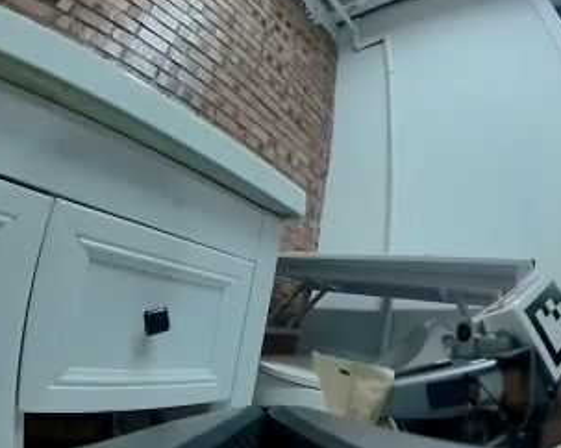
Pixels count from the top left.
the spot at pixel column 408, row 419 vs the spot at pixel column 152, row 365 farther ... the spot at pixel column 152, row 365
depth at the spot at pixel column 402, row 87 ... 138.7 cm
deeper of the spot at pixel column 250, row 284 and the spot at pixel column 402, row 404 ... the spot at pixel column 250, row 284
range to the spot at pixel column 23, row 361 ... 18.5 cm
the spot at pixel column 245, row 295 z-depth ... 41.3 cm
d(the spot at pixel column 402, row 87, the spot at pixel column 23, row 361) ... 172.4 cm
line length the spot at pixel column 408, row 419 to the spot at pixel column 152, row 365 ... 28.9 cm
